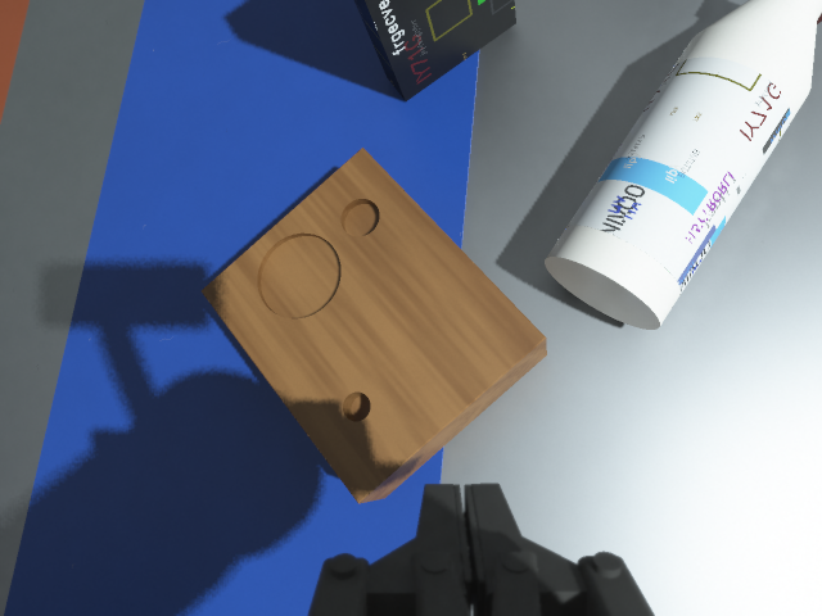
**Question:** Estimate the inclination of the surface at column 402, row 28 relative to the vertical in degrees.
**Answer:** roughly 0°

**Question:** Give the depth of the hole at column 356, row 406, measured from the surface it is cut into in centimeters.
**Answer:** roughly 1.1cm

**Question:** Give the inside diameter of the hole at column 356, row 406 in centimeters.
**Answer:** roughly 1.2cm

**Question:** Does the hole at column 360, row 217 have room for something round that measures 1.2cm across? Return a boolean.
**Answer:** true

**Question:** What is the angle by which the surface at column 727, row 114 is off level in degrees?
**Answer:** roughly 12°

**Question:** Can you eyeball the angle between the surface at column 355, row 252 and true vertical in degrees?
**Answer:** roughly 90°

